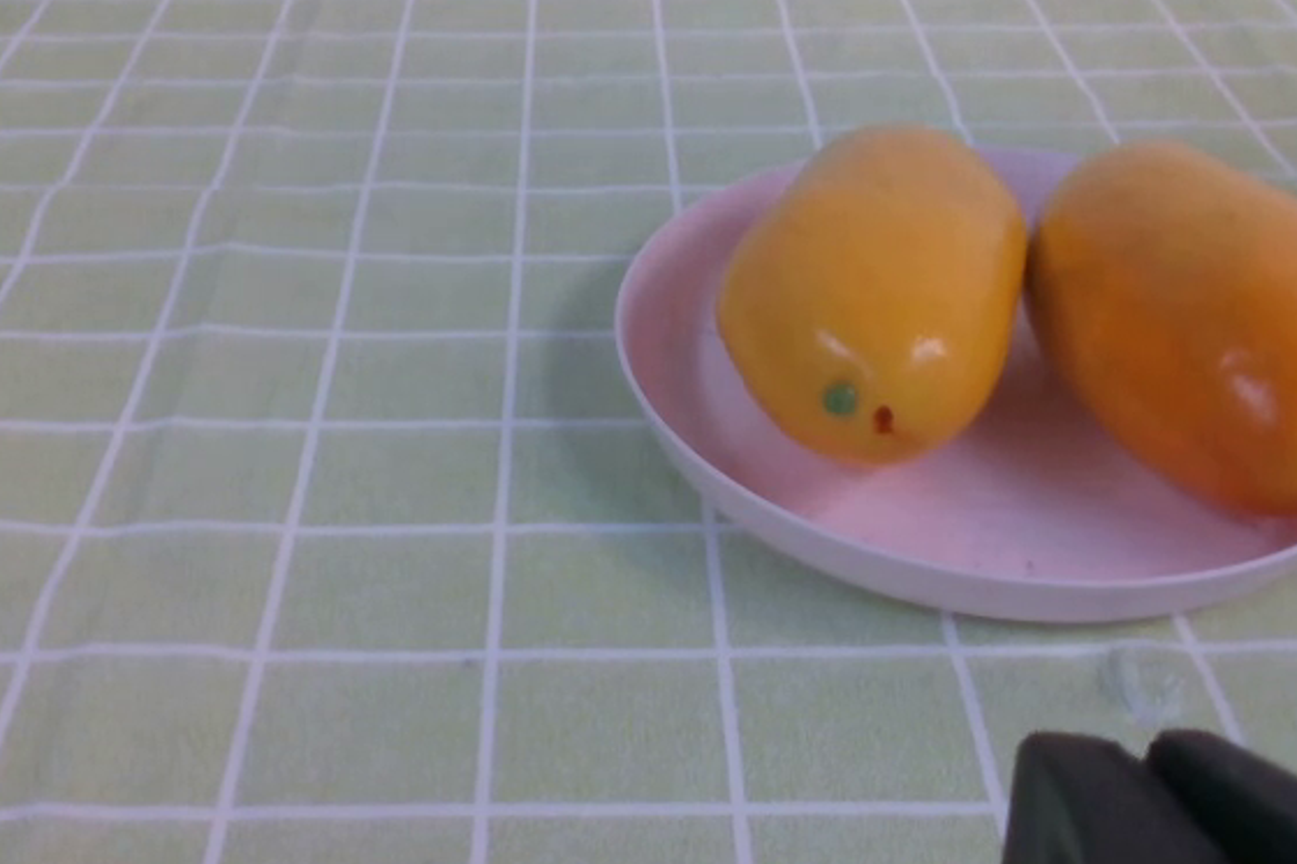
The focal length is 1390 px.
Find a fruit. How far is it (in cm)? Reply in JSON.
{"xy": [869, 290], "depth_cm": 29.2}
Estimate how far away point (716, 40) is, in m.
0.53
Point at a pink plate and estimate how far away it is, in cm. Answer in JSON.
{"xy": [1029, 522], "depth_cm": 31.9}
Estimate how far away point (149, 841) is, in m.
0.26
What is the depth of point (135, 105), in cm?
49.3
